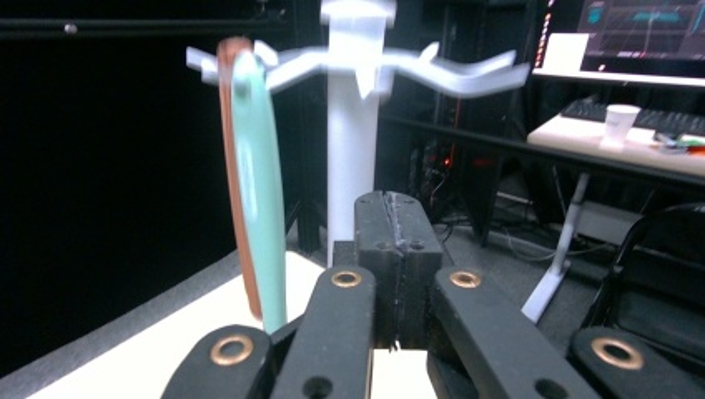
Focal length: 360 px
1. ok so the monitor located at (x=632, y=31) and the cup located at (x=620, y=125), which one is further away from the camera in this shot
The monitor.
2. ok so the spot at (x=200, y=172) and the spot at (x=60, y=192), which one is further away from the camera in this shot
The spot at (x=200, y=172).
3. ok so the spot at (x=393, y=381) and the spot at (x=194, y=89), which one is further away from the camera in this shot
The spot at (x=194, y=89).
